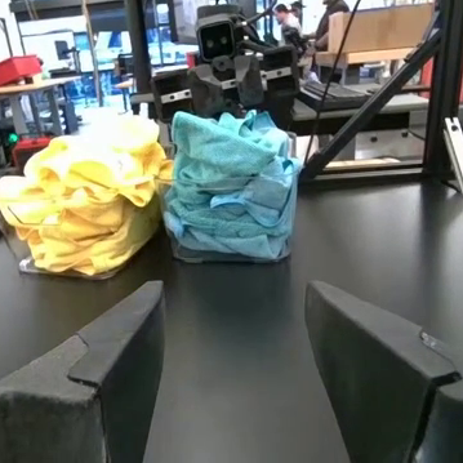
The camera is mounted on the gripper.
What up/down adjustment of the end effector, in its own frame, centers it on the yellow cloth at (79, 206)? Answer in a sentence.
For the arm to point straight at the yellow cloth at (79, 206), its up/down shift in the gripper frame is 72mm down.
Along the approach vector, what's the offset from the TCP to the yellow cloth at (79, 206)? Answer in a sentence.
In the gripper's forward direction, the gap from the tips to the yellow cloth at (79, 206) measures 344mm.
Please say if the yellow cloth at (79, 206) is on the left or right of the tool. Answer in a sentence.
To bring the tool in line with the yellow cloth at (79, 206), nudge it left.
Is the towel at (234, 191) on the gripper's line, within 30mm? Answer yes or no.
no
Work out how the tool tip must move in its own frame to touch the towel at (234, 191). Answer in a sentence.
The hand-frame displacement from the fingertips to the towel at (234, 191) is 27mm right, 55mm down and 345mm forward.
